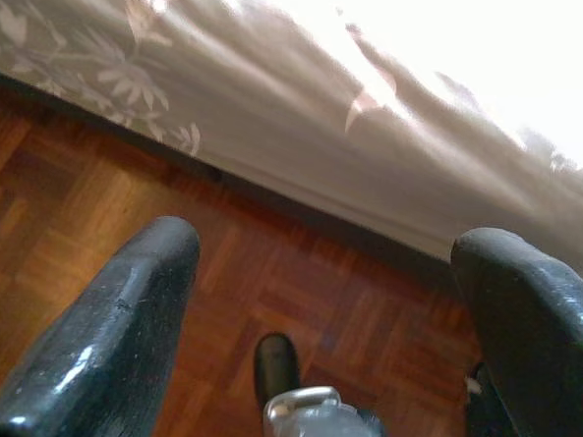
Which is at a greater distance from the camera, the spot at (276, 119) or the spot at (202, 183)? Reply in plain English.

Comparing how far the spot at (276, 119) and the spot at (202, 183) are from the camera, the farther is the spot at (202, 183).

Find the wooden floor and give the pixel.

(102, 211)

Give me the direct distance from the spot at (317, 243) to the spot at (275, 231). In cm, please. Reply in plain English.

The distance from the spot at (317, 243) to the spot at (275, 231) is 7.6 centimetres.

